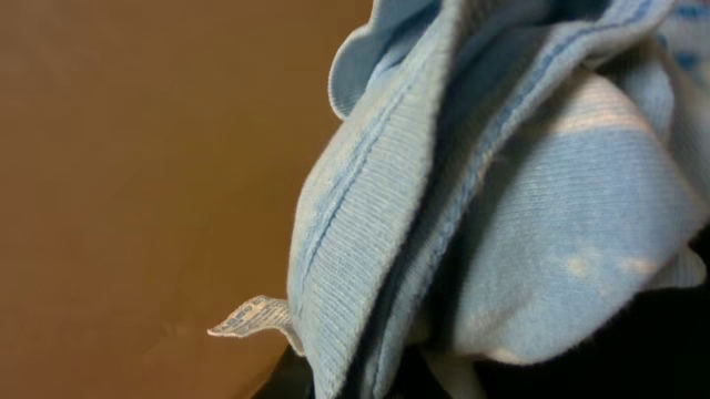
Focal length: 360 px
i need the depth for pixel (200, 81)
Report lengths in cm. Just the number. 17.5
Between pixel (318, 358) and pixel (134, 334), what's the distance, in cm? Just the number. 29.8
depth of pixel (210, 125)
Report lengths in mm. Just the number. 193
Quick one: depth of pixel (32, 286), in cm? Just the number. 22.7
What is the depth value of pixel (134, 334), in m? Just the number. 0.295
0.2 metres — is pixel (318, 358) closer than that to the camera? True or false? true
